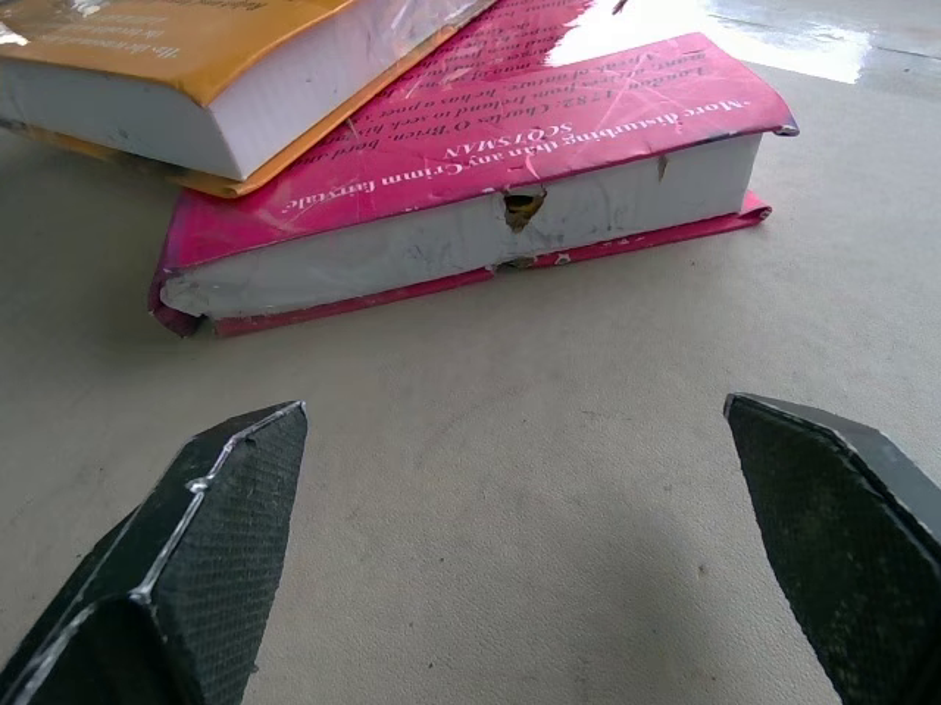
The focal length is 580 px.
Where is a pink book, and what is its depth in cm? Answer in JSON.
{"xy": [515, 153], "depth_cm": 14.6}
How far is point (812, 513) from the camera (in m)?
0.075
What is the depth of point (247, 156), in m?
0.146
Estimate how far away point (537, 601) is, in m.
0.103
